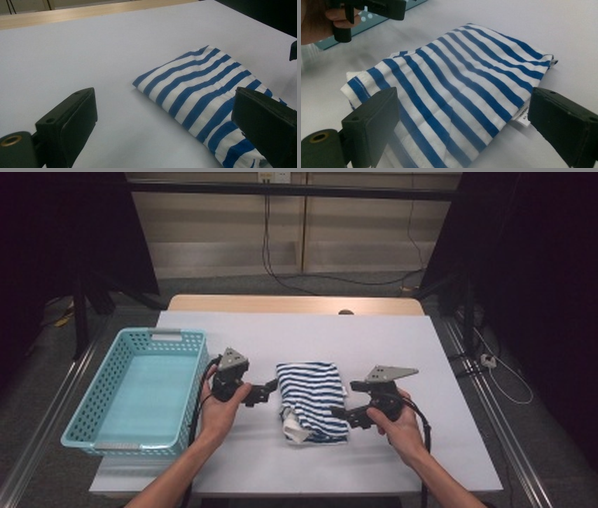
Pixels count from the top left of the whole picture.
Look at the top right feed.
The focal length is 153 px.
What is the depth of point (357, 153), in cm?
6.1
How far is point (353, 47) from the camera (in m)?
0.296
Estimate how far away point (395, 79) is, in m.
0.152
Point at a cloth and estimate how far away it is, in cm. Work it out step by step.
Position in the image: (455, 87)
Edges: (434, 40), (480, 151)
Size in the image = √((480 − 434)² + (151 − 40)²) = 120 px
Physical size ≈ 13.8 cm
Depth = focal length × physical size ÷ size in the image = 153 × 13.8 ÷ 120 = 17.6 cm
